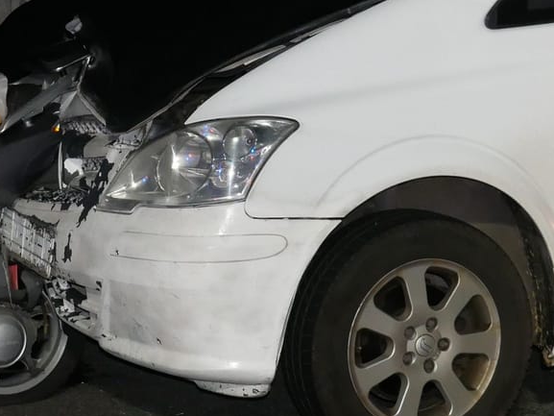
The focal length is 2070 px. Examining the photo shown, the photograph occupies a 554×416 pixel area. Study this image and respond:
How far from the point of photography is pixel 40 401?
5.86 meters

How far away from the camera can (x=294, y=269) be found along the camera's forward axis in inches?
199

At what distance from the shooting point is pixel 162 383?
19.9ft

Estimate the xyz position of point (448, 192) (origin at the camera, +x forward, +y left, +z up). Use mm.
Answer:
(5370, -444, 40)

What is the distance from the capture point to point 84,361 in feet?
20.4

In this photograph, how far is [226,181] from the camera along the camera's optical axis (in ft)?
16.4

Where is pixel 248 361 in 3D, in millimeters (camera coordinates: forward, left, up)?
(5061, 70, -374)

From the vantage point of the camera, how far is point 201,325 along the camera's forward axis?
16.5ft

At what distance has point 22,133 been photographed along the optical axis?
18.2 ft

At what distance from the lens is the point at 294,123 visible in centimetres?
500

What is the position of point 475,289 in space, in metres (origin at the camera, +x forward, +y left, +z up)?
(5.27, -0.50, -0.21)

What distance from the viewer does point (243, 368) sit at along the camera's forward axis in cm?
506
